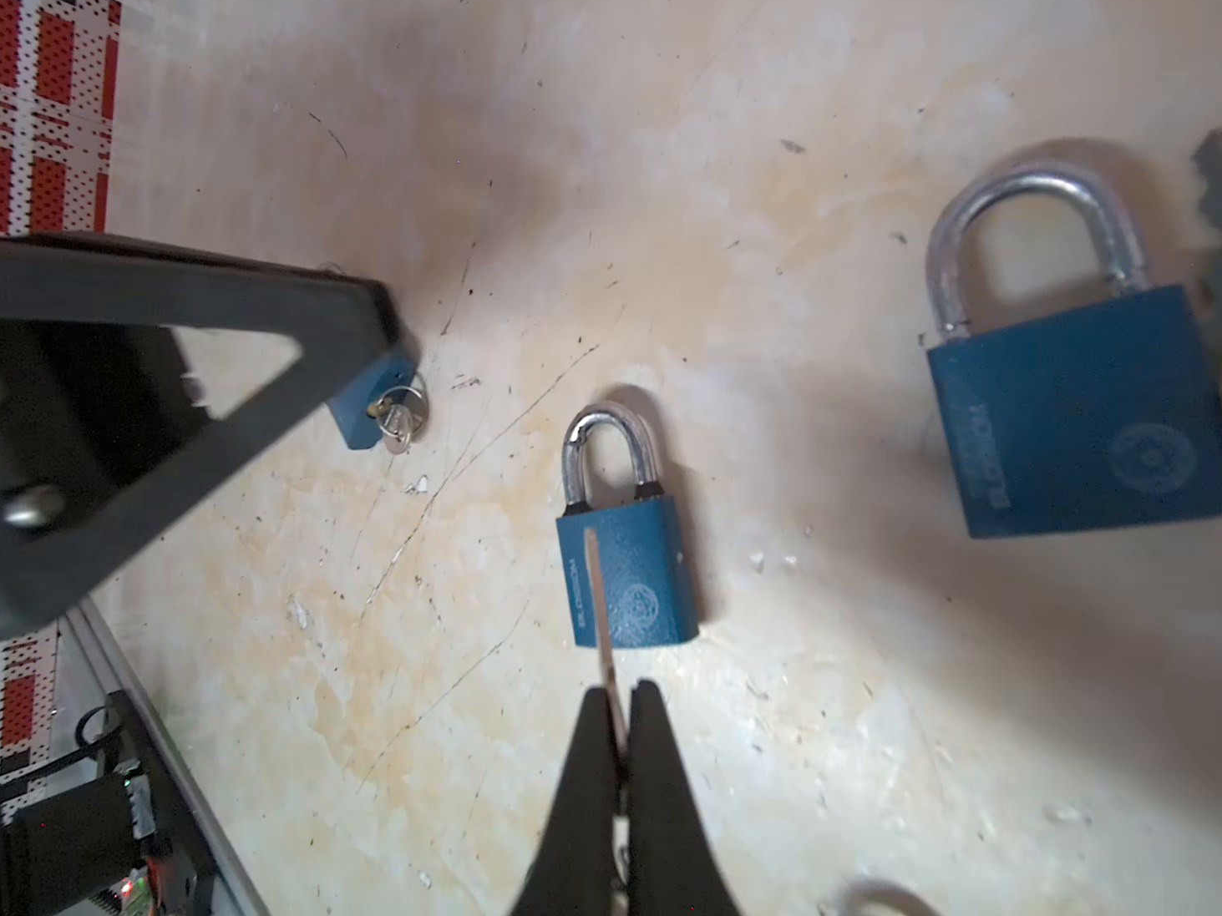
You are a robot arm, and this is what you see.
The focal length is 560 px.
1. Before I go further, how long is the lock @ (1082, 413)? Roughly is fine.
6cm
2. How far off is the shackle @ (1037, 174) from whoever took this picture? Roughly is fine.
10cm
